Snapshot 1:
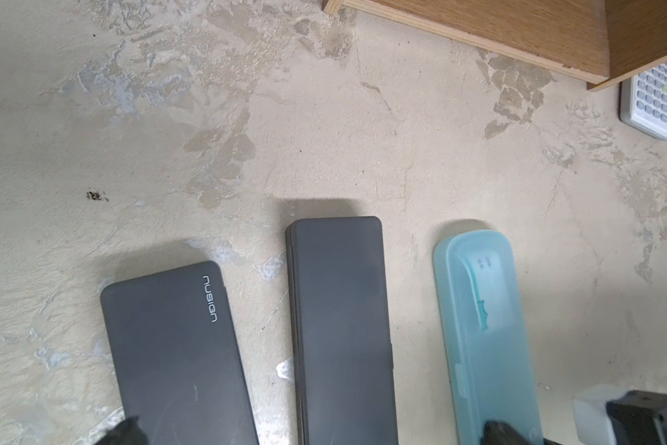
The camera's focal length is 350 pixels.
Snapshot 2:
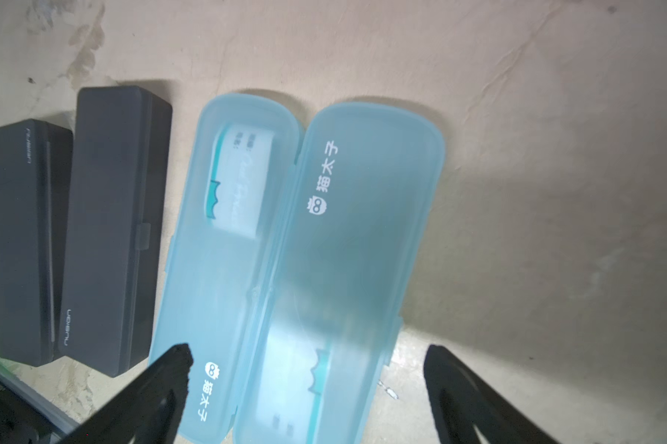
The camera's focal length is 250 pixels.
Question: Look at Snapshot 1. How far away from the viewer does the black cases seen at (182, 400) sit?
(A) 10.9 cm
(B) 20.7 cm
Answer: B

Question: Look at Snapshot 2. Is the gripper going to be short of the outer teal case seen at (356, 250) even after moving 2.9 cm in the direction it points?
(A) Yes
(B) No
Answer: A

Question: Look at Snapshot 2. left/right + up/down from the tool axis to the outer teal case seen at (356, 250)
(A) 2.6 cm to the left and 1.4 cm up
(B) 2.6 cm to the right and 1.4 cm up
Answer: B

